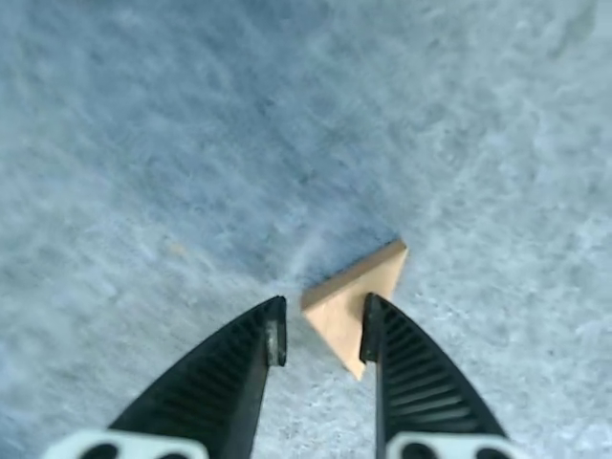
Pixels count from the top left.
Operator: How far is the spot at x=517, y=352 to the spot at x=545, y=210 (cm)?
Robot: 4.7
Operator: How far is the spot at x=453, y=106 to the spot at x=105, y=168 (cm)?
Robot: 9.1
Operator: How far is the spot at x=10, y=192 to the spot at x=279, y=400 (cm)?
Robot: 10.3
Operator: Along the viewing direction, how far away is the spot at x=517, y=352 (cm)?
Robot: 13.5
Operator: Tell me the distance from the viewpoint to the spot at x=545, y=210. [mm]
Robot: 116
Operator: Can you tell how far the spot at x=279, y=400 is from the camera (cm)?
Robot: 14.7
